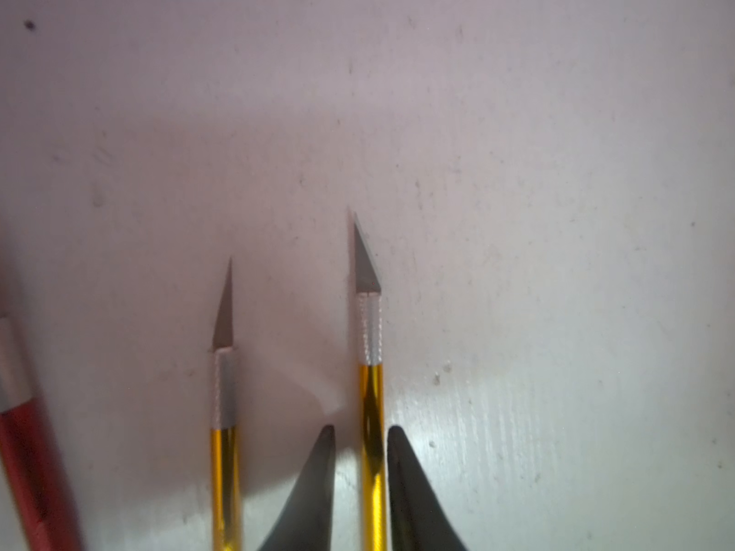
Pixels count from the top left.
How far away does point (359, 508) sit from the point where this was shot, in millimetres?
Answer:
It's roughly 104 millimetres from the lens.
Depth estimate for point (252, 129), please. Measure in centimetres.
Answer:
8.4 centimetres from the camera.
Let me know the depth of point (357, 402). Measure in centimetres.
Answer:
Point (357, 402) sits about 10.0 centimetres away.
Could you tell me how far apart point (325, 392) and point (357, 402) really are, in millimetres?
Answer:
Somewhere around 11 millimetres.
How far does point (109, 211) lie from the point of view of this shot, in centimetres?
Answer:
It's about 7.6 centimetres away.
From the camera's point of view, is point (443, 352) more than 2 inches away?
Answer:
yep
